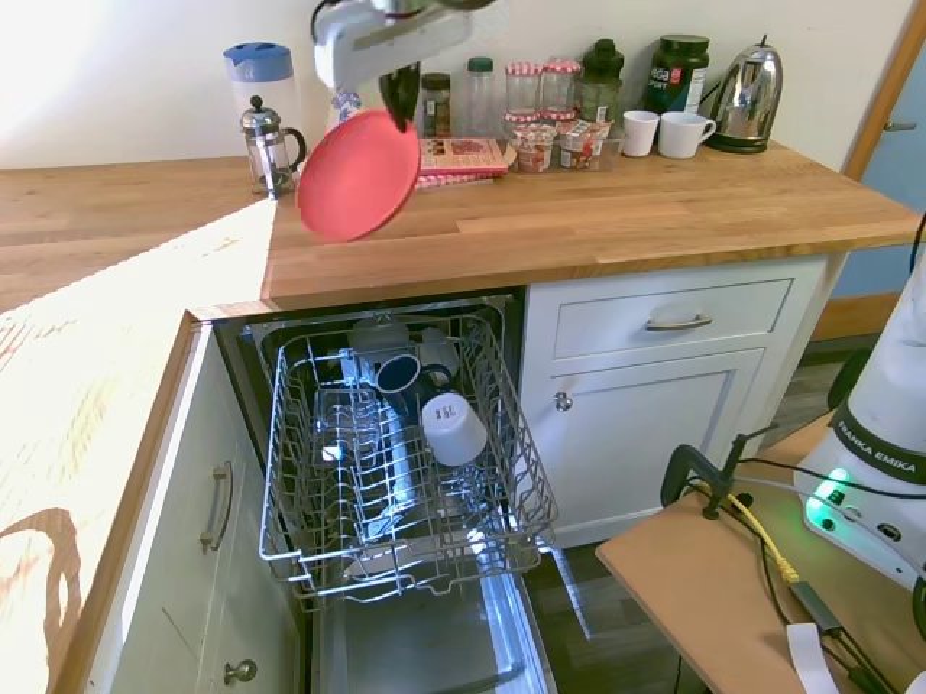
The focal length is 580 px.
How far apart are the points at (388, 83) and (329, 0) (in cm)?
12.3
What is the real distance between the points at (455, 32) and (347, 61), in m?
0.15
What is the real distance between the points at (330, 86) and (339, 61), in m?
0.03
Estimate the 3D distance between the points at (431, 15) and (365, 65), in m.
0.10
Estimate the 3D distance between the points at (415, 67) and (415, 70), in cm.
0.4
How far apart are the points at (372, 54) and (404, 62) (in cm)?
4.9
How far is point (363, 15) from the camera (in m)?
0.60
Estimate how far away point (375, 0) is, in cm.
58.9
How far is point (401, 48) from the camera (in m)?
0.66
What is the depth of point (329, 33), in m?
0.59
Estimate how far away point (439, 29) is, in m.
0.67
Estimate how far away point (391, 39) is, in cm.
64.1
